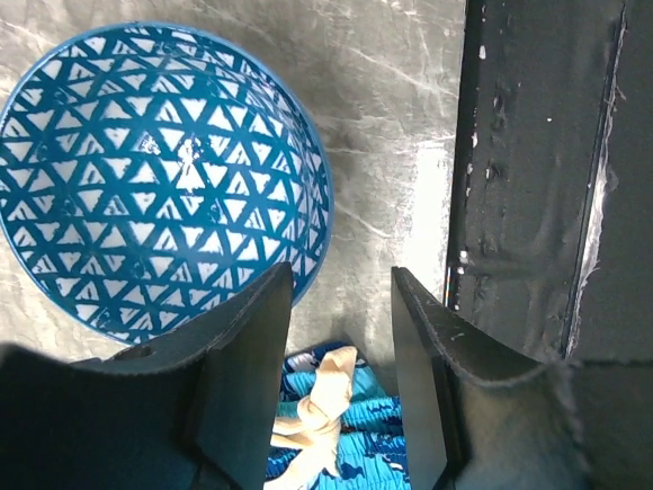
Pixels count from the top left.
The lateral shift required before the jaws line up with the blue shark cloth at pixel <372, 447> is 0.013 metres right.
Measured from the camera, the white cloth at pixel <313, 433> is 0.212 metres away.
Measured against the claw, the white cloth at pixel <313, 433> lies left.
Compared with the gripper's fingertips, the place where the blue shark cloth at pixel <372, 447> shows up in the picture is lower.
